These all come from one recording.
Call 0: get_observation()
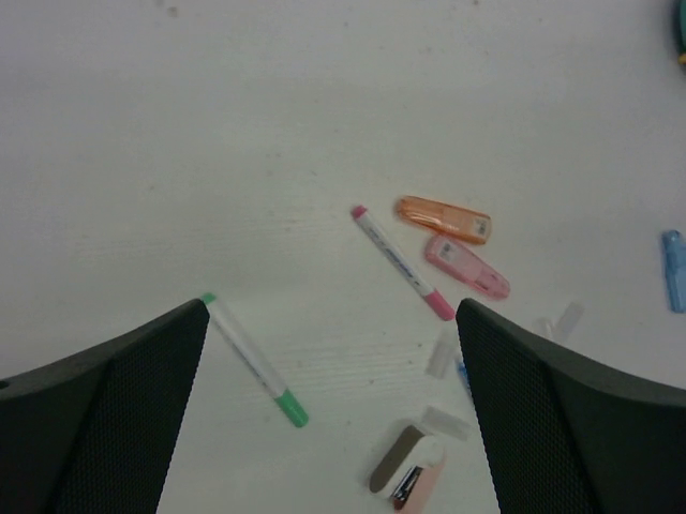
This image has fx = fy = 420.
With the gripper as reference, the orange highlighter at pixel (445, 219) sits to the right.
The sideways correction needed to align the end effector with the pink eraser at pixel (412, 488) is 57 millimetres to the right.
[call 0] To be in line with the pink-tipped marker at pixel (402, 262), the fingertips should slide 52 millimetres to the right.
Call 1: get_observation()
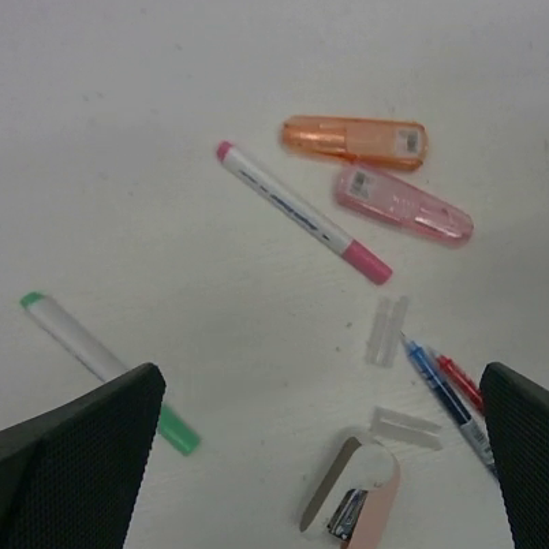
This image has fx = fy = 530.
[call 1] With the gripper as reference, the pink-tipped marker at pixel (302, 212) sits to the left.
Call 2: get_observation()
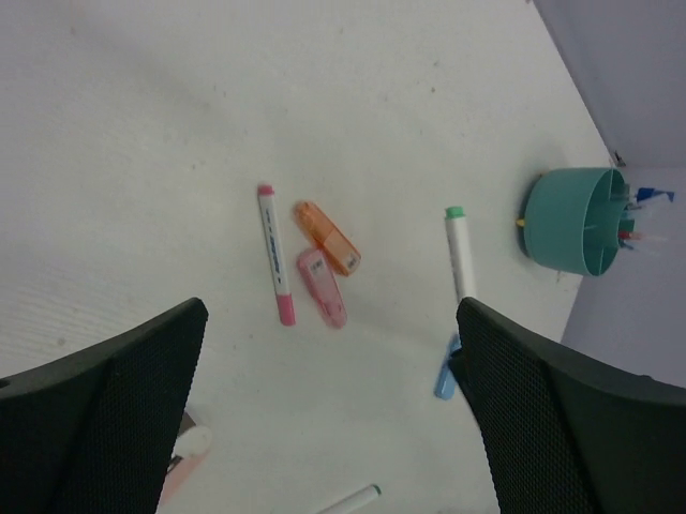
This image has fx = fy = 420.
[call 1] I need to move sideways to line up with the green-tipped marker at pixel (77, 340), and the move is 137 millimetres to the left.
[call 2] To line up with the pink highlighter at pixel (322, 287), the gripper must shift left.
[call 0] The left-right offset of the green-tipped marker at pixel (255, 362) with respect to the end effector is 60 millimetres to the left.
